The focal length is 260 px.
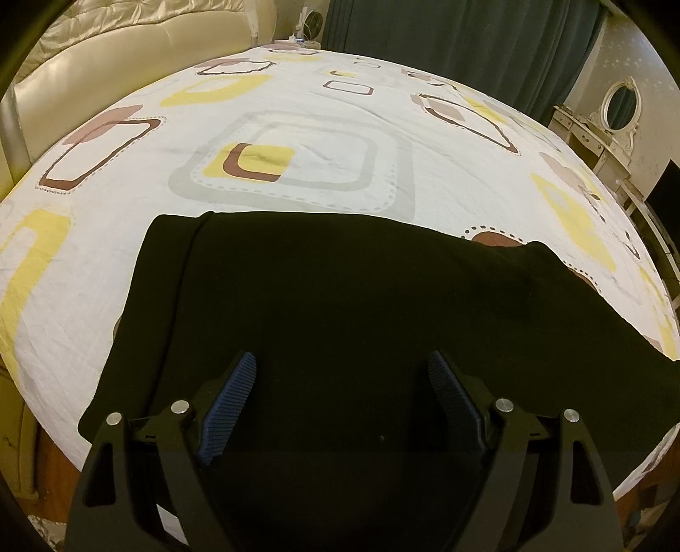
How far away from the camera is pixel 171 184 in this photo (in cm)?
19.8

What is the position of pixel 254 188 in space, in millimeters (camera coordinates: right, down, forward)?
(-76, -83, 206)

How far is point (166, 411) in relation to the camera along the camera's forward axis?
0.204 feet

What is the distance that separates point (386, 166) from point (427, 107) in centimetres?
35.0

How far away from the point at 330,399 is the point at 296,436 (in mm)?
22

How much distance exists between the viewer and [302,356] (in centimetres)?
11.3

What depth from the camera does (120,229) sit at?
0.523 feet

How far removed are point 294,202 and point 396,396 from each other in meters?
0.161

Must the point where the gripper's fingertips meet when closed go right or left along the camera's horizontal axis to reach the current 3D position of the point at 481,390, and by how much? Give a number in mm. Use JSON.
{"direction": "right", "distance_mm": 49}

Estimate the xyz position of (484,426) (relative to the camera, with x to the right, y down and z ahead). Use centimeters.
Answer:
(4.2, 4.2, 6.1)

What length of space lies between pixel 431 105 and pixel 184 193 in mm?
546

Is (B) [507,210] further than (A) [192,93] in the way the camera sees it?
No

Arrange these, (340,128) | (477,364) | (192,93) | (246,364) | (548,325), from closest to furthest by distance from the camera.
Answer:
(246,364), (477,364), (548,325), (340,128), (192,93)

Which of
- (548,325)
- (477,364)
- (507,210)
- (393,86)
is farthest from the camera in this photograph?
(393,86)

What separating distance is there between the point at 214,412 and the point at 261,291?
0.219 feet

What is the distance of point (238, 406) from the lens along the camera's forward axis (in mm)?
87

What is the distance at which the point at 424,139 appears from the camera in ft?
1.049

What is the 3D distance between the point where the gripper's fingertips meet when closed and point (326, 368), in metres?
0.020

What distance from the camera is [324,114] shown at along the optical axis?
32.3 cm

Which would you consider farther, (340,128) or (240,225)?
(340,128)

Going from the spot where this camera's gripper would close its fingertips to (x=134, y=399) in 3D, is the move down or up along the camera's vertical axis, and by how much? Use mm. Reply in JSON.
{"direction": "down", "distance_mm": 20}

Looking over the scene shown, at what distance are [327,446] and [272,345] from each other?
0.168 feet

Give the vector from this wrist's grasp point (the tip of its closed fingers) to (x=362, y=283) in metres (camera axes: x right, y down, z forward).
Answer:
(0.010, -0.035, 0.000)

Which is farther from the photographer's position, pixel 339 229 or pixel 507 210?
pixel 507 210

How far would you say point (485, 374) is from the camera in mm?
120

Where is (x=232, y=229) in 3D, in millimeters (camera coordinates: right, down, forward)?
(-62, -32, 137)

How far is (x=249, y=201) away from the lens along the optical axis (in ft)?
0.640
